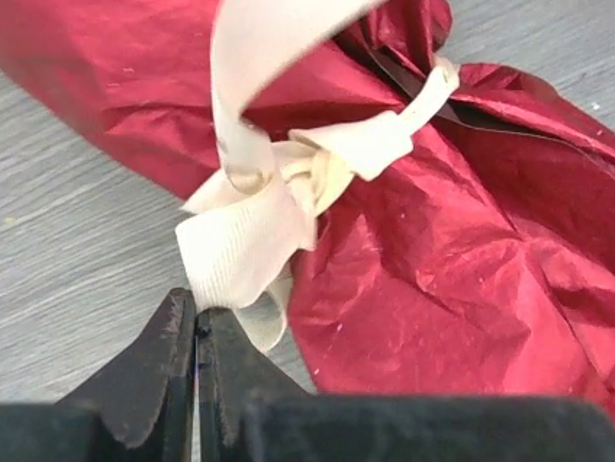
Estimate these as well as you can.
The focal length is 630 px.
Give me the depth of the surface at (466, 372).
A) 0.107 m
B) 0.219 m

B

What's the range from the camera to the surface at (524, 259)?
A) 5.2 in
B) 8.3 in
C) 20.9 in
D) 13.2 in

B

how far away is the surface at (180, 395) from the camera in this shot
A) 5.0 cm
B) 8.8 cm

B

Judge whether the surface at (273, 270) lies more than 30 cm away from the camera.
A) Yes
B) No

B

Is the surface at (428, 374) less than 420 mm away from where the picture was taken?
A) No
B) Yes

B

